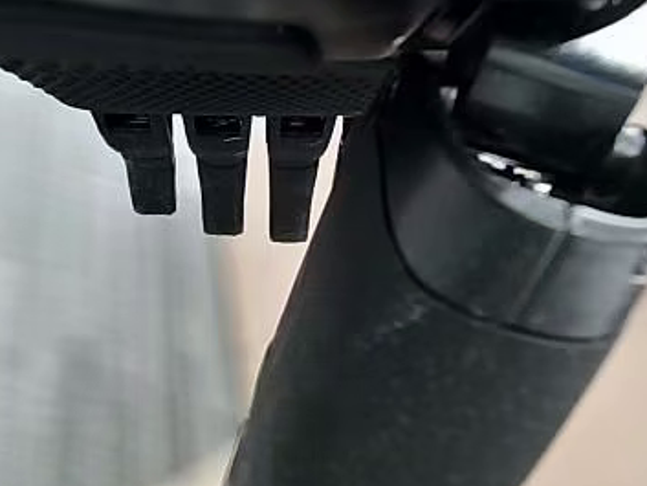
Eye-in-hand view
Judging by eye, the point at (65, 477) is 61.7cm from the camera.
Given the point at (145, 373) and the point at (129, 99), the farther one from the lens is the point at (145, 373).
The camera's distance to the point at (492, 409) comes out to 6.9cm.
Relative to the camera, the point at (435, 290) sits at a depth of 6.3cm.
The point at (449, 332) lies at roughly 6.4cm from the camera.
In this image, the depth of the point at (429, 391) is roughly 6.9cm.
